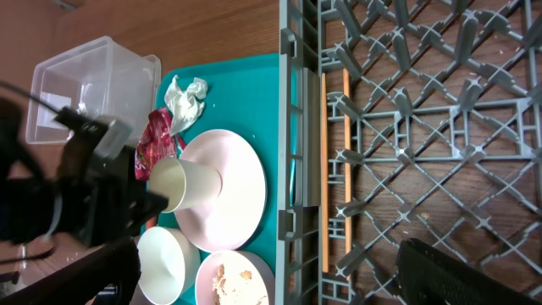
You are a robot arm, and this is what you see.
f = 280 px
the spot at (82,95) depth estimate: 0.687 m
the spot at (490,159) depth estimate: 0.261 m
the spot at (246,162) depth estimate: 0.411 m
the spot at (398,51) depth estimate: 0.262 m
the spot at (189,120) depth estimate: 0.465 m
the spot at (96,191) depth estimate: 0.270 m
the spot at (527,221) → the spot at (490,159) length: 0.060 m
